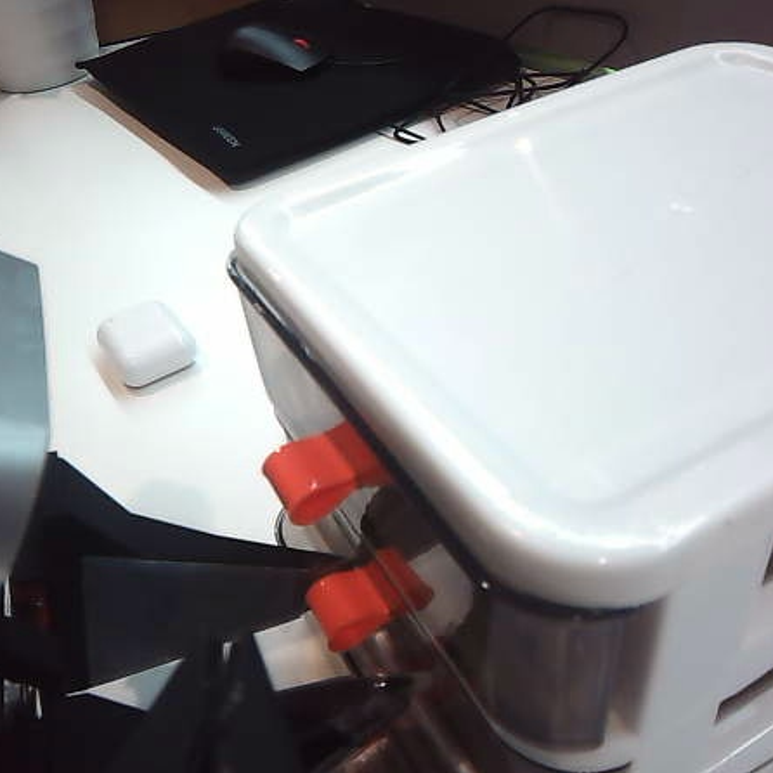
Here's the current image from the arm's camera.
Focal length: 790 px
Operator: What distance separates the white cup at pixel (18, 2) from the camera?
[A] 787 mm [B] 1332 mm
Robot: [A]
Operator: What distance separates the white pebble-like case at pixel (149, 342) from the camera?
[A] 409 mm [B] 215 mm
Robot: [A]
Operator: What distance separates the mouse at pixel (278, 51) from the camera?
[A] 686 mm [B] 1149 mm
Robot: [A]
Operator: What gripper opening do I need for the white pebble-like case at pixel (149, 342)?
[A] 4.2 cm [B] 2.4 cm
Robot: [A]
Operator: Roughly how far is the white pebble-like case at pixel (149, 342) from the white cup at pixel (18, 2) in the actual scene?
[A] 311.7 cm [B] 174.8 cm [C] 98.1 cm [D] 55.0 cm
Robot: [D]
